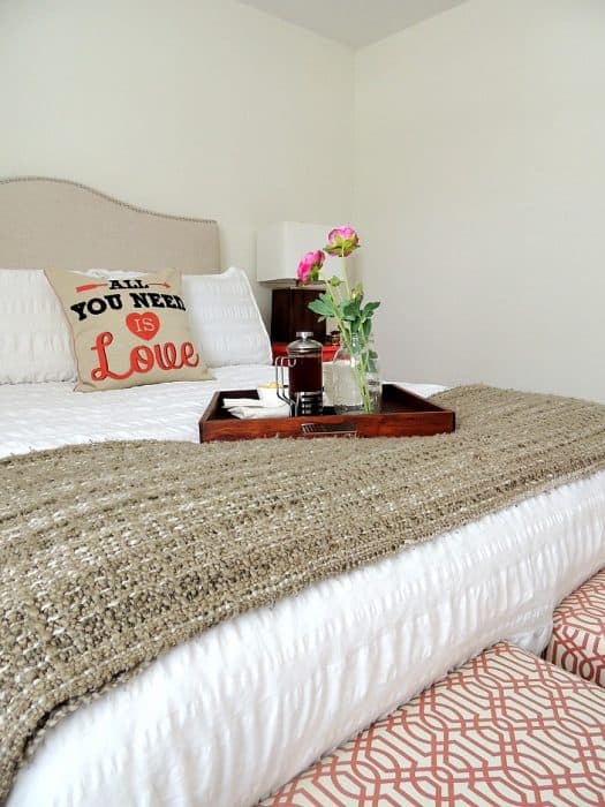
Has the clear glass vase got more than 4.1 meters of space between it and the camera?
nope
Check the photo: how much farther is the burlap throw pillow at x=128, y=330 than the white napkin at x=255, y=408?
0.55 meters
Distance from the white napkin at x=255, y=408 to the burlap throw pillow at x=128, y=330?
0.69 meters
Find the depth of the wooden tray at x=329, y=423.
1.54 meters
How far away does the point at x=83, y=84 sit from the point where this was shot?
2.78 meters
